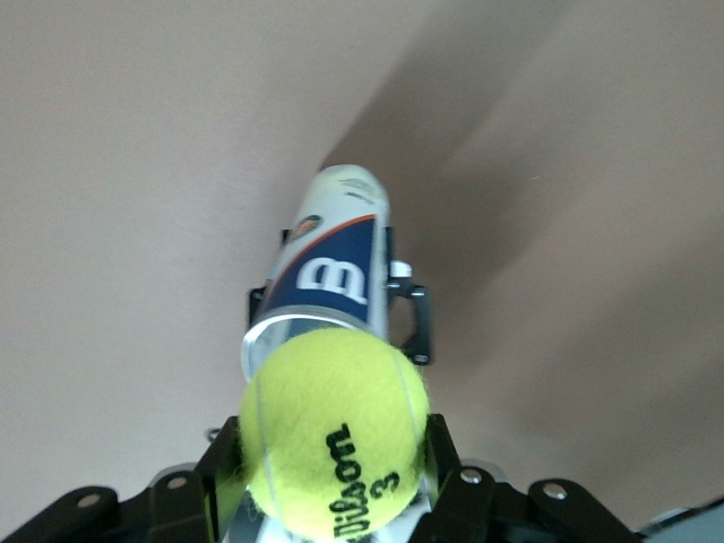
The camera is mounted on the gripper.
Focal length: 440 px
which of the spot at (223, 52) and the spot at (595, 406) does the camera see from farther away
spot at (595, 406)
Using depth, how far is the spot at (269, 119) from the spot at (39, 290), in millimetres? Roughly is fine. Number only.
324
What's the range from the camera to the spot at (556, 522), in millimetres? Roughly is fine. Number only.
94
camera to the spot at (501, 204) distance pls
In millimetres, please. Roughly is fine. Number only.
396
Depth check: which is nearer the camera, the spot at (39, 290) or the spot at (44, 445)?
spot at (39, 290)
